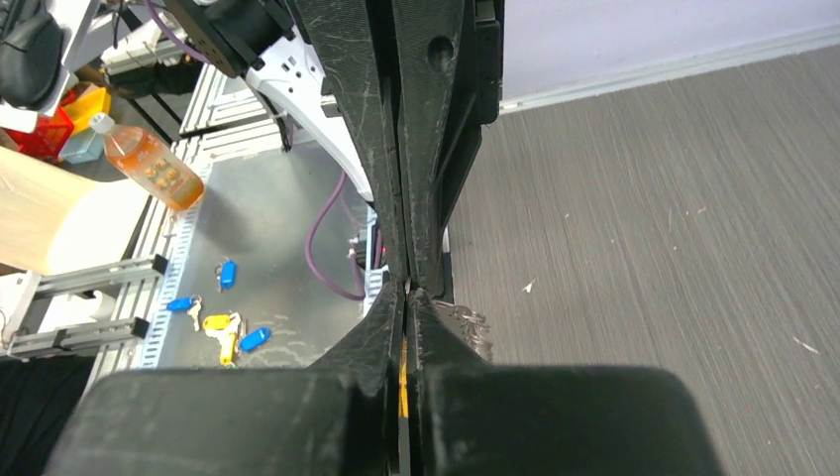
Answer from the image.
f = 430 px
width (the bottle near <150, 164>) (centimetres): 8
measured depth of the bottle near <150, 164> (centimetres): 70
